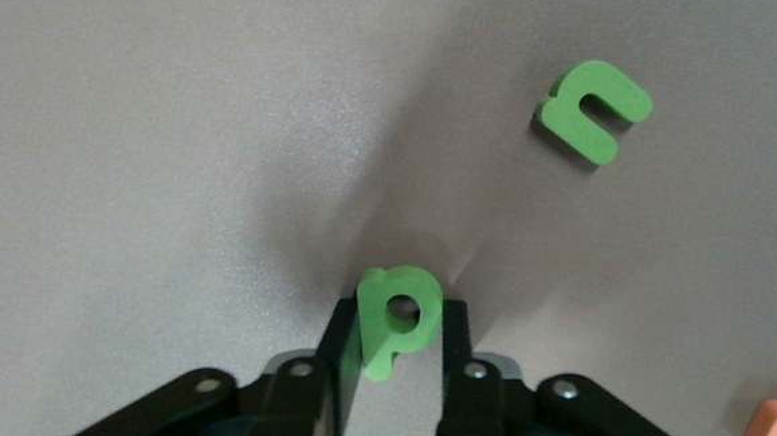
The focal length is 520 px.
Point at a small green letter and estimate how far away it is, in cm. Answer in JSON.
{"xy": [389, 334], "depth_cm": 14.8}
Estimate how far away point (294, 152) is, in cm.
14.9
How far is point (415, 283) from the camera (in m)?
0.15
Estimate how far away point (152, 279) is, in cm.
15.6
